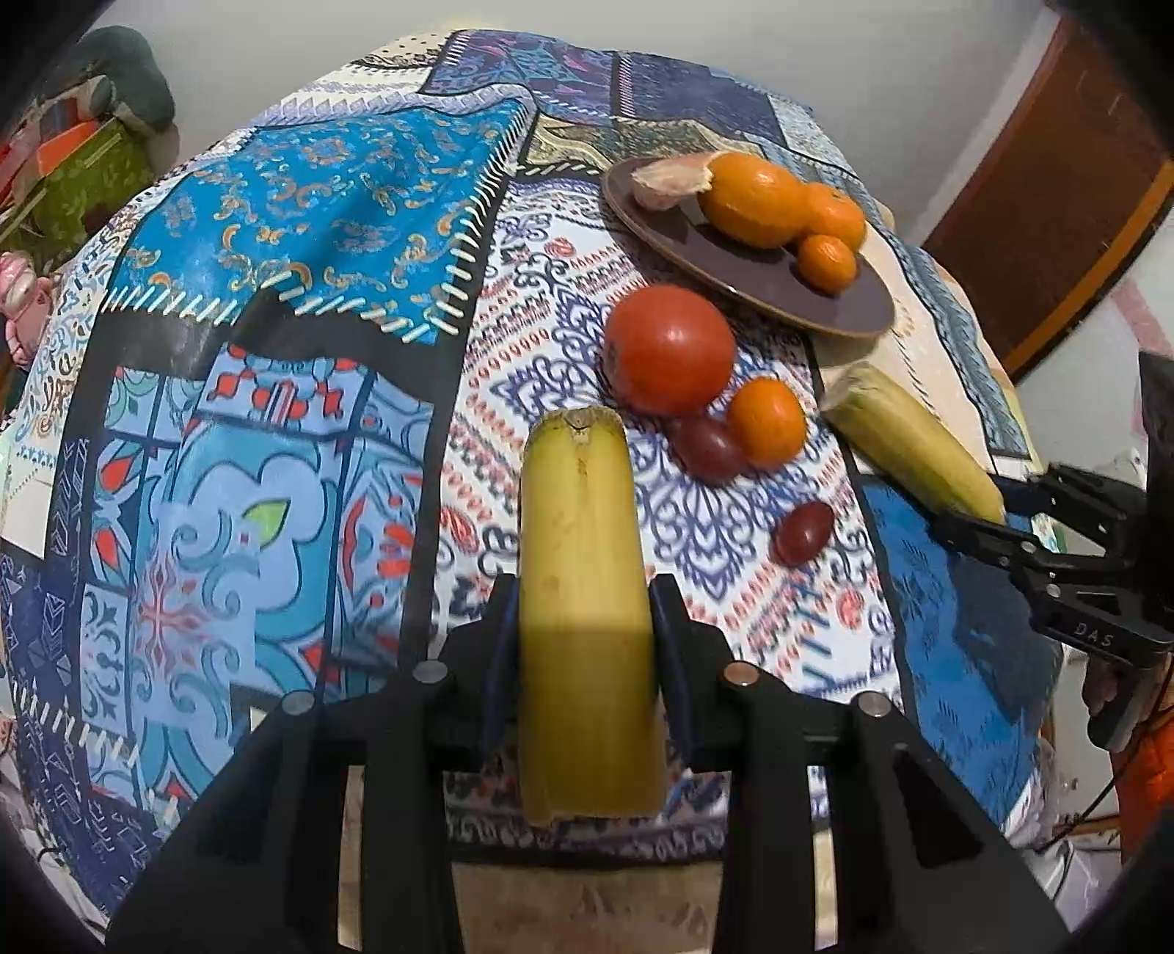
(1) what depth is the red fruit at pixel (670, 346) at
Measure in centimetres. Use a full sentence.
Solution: Seen from the camera, the red fruit at pixel (670, 346) lies at a depth of 14.1 centimetres.
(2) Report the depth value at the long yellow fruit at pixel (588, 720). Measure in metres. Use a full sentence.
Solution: The long yellow fruit at pixel (588, 720) lies at roughly 0.086 metres from the camera.
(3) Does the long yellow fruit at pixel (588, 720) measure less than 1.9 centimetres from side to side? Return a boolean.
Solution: false
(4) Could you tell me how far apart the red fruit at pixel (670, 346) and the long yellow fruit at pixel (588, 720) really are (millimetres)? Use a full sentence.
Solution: The red fruit at pixel (670, 346) and the long yellow fruit at pixel (588, 720) are 112 millimetres apart.
